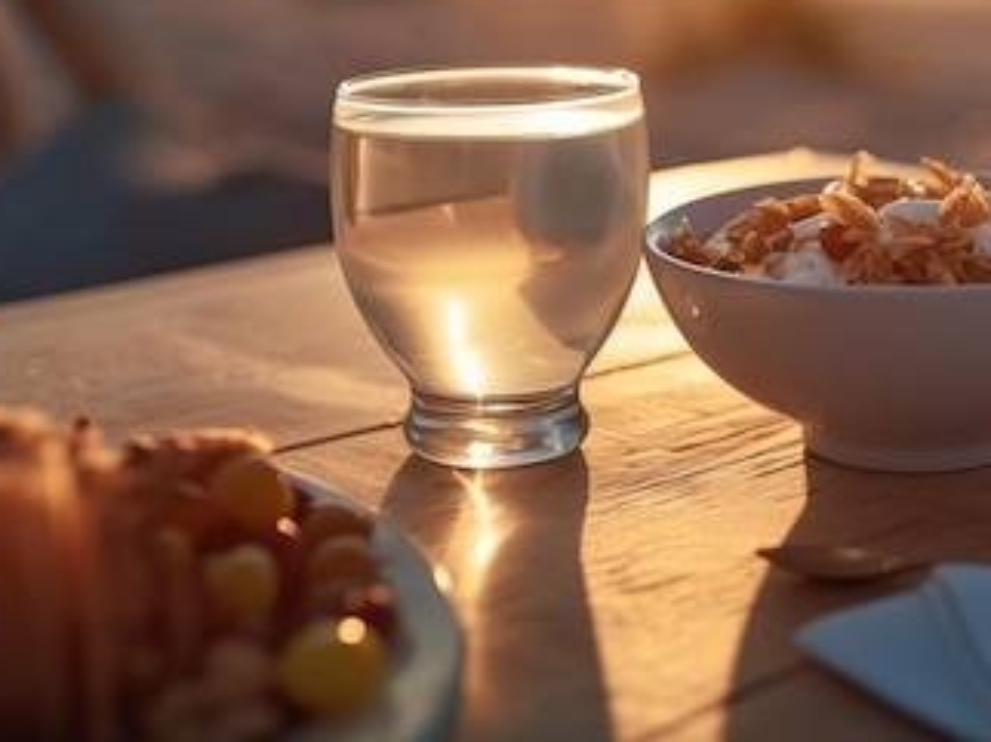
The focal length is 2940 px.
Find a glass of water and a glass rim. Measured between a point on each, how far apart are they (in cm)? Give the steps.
Glass of water: at (490, 241), depth ≈ 78.3 cm
Glass rim: at (512, 96), depth ≈ 82.7 cm
Difference in the image plane ≈ 4.0 cm
Depth difference = 82.7 - 78.3 = 4.4 cm
Total distance = √(difference in the image plane² + depth difference²) = √(4.0² + 4.4²) = 5.9 cm
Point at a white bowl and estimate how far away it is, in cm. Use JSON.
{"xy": [915, 340], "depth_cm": 77.4}
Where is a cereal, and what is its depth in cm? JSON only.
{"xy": [906, 232], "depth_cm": 79.1}
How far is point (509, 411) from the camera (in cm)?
83.5
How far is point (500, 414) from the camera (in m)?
0.835
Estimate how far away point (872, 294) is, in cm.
76.7
